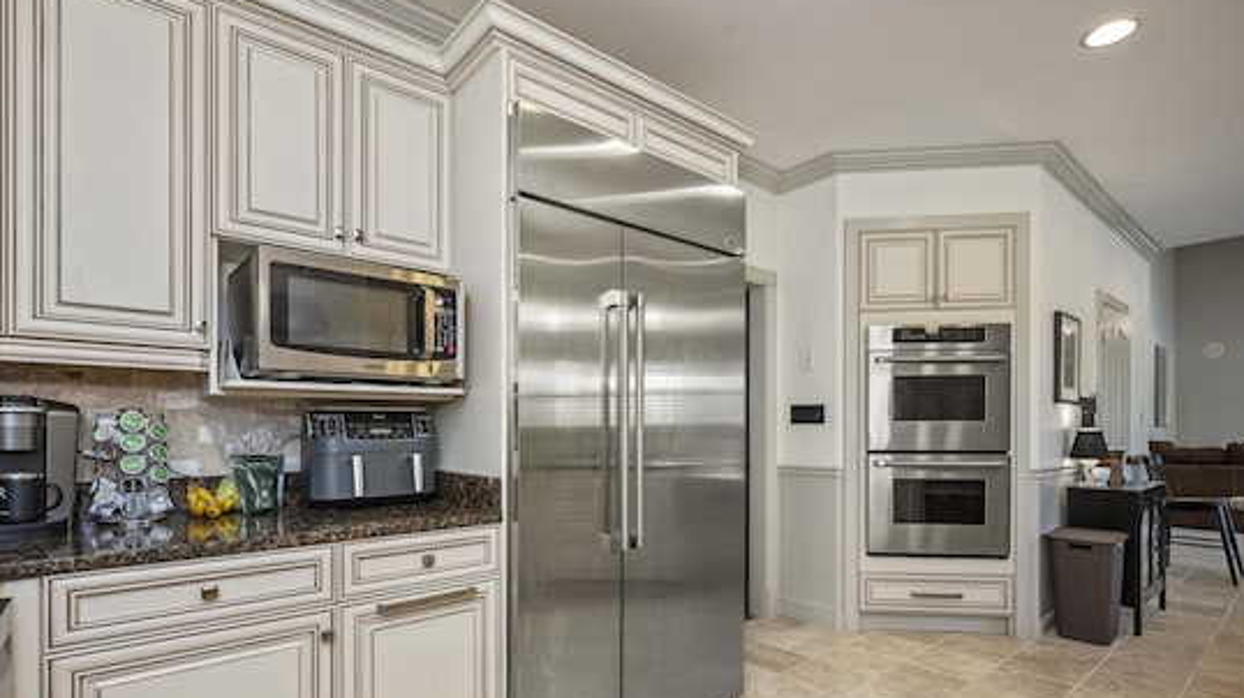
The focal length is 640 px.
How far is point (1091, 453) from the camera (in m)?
3.764
